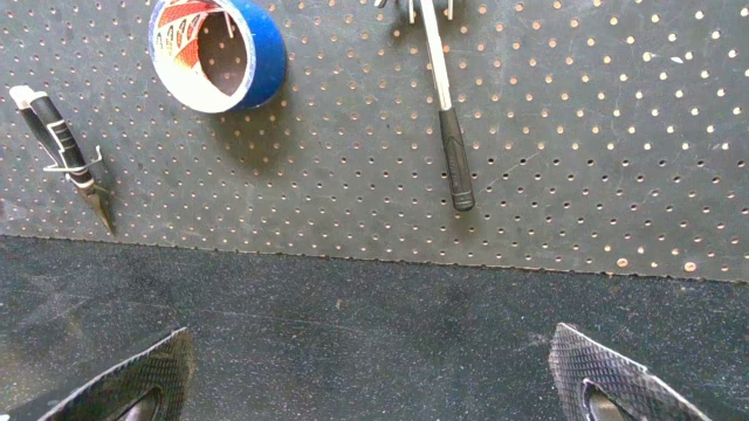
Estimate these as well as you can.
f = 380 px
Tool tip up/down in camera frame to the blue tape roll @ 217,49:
up
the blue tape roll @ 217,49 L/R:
left
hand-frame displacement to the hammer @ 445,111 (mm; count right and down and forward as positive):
[51, -4, 224]
